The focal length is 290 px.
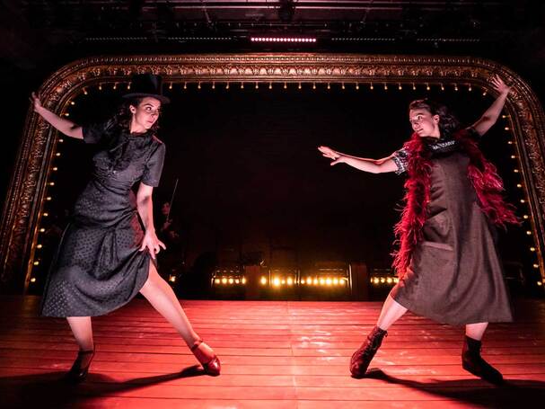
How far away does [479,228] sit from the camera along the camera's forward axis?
1228mm

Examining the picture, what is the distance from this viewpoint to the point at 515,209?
151 inches

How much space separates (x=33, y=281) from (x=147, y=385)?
3.62 meters

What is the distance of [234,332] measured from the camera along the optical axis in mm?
1982

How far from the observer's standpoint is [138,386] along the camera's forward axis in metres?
1.22

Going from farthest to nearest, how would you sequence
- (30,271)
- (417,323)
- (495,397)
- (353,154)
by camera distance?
(353,154) > (30,271) > (417,323) > (495,397)

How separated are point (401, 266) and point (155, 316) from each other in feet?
6.47

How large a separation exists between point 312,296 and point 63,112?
15.2 ft

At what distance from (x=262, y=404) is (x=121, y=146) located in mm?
1208

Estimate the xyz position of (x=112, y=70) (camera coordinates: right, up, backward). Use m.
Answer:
(-2.38, 2.00, -4.39)

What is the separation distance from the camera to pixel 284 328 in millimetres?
2049

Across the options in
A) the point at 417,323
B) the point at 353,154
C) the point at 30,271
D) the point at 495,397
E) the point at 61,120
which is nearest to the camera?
the point at 495,397

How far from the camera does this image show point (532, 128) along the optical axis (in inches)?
152

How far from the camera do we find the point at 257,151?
4783 mm

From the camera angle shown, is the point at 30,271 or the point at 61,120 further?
the point at 30,271

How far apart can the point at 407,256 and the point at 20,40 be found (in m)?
5.14

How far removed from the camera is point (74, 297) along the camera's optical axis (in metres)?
1.18

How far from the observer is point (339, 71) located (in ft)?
14.0

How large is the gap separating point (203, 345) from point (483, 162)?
5.24 feet

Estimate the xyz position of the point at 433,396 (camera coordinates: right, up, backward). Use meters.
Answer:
(0.64, -0.76, -1.11)

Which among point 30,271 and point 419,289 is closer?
point 419,289

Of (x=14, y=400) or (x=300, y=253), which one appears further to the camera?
(x=300, y=253)

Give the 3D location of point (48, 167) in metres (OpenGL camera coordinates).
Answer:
(-3.02, 0.50, -4.01)
